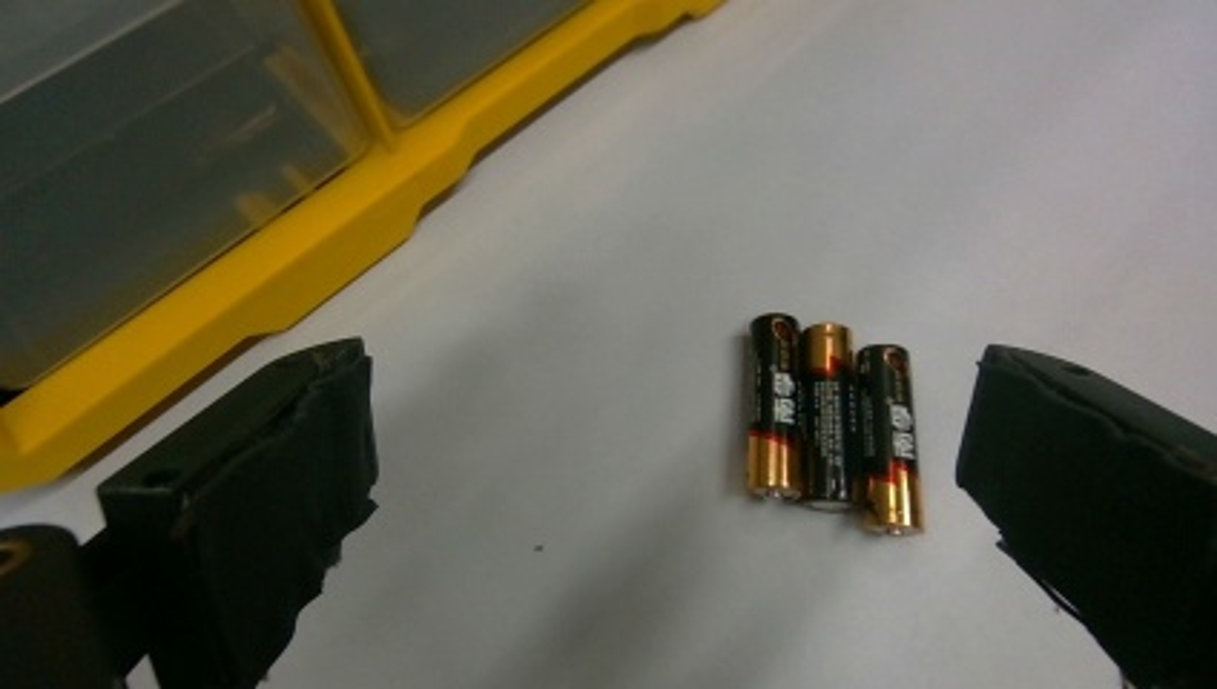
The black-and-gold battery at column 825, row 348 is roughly 1.2 cm across.
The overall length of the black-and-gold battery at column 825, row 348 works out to 5.0 cm.
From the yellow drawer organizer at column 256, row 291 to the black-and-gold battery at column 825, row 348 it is 15.6 cm.
